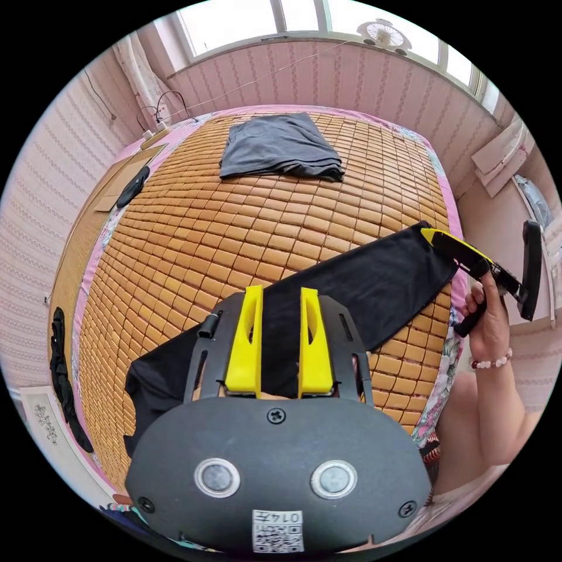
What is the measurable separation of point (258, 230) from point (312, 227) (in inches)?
3.16

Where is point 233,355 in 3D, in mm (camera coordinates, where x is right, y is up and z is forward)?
(-23, -32, 71)

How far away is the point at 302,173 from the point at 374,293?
0.227 metres

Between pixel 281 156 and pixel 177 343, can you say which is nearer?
pixel 177 343

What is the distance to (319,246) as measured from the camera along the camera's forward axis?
0.217 meters

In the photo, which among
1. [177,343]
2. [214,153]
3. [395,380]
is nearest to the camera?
[395,380]

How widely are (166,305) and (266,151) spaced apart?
1.111 ft

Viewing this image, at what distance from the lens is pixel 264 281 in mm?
216

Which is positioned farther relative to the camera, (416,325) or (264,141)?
(264,141)

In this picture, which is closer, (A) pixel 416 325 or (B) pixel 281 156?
(A) pixel 416 325

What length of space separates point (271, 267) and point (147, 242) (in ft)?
0.914

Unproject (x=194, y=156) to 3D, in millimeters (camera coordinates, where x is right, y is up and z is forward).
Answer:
(-244, 361, 331)

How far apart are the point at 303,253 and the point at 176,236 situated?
0.229 m

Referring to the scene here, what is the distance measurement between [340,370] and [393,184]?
340 mm

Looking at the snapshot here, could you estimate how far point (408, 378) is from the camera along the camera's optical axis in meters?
0.160

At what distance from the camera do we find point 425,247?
19.7cm

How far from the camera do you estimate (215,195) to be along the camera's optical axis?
0.880 feet

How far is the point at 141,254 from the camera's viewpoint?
0.261 m

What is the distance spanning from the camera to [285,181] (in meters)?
0.257

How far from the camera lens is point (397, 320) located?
17.9 cm

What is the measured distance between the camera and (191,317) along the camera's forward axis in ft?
0.709

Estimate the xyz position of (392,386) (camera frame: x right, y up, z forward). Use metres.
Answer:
(0.141, -0.127, 0.161)

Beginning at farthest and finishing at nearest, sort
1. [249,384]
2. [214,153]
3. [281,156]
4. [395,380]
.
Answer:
[214,153]
[281,156]
[395,380]
[249,384]
